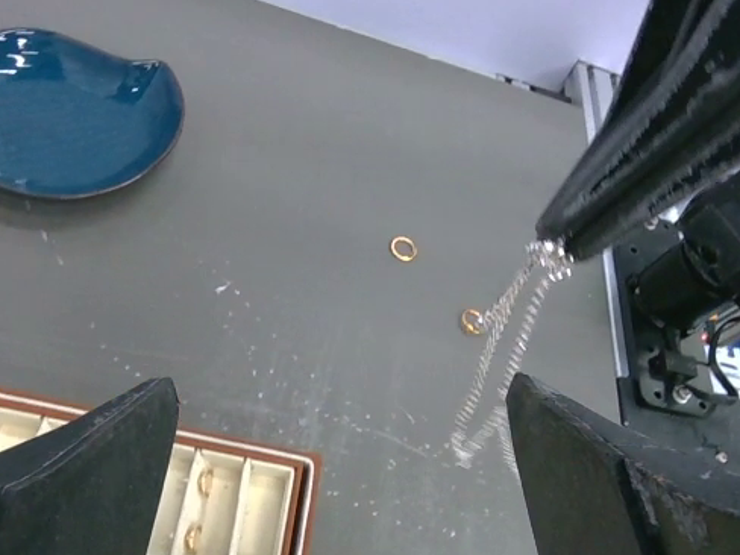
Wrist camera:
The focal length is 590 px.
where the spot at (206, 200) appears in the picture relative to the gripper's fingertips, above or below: above
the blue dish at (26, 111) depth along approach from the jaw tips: 29.6 centimetres
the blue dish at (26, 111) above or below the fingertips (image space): above
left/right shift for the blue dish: left 22.3 centimetres
